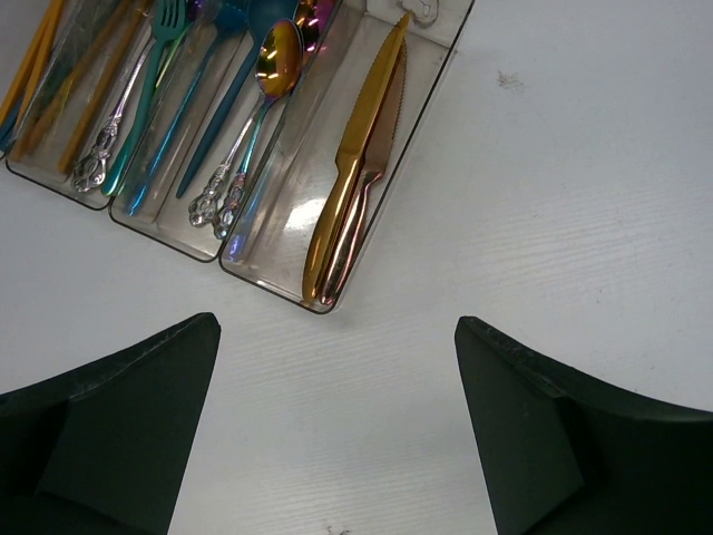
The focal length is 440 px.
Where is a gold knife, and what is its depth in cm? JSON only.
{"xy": [360, 127], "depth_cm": 31.4}
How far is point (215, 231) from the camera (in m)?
0.327
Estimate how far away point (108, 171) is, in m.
0.334
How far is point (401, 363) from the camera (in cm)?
31.7
